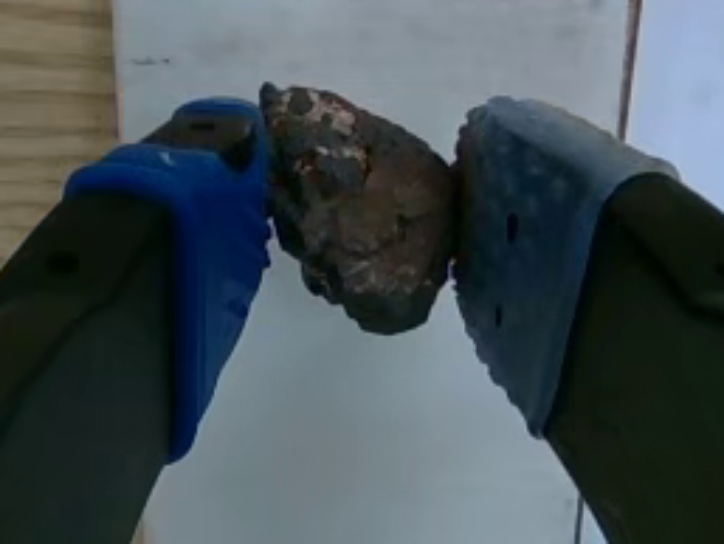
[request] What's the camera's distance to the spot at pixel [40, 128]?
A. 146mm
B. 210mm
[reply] A
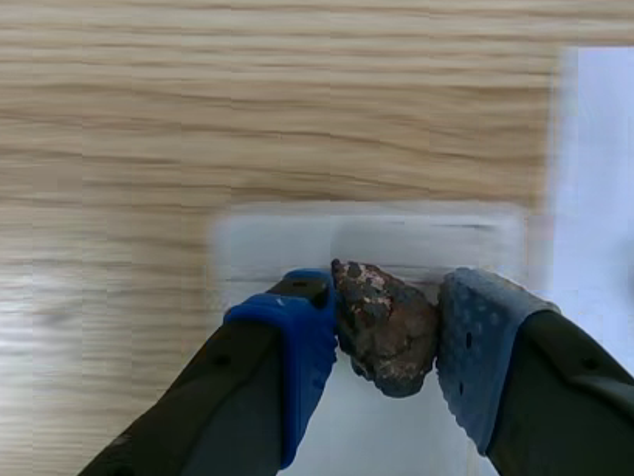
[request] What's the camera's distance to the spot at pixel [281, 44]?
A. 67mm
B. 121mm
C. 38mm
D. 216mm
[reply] B
